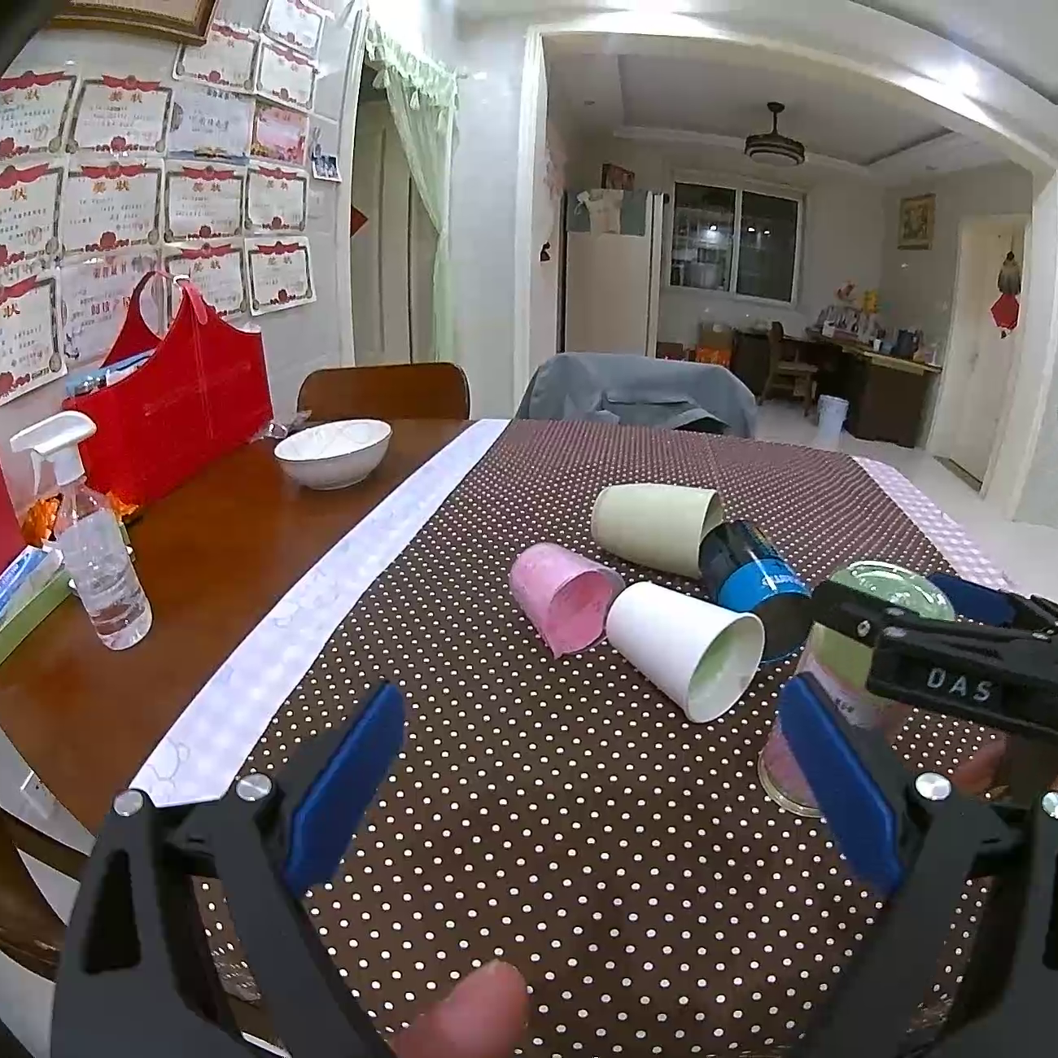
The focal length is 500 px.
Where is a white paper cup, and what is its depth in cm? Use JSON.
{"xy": [701, 652], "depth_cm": 26.7}
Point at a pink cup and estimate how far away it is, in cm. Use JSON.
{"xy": [566, 592], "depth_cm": 34.0}
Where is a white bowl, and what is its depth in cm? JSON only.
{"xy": [339, 465], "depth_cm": 56.3}
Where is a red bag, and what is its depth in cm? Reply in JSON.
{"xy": [199, 398], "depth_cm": 62.8}
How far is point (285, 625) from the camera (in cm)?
35.4
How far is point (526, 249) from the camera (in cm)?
208.1
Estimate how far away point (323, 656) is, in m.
0.33
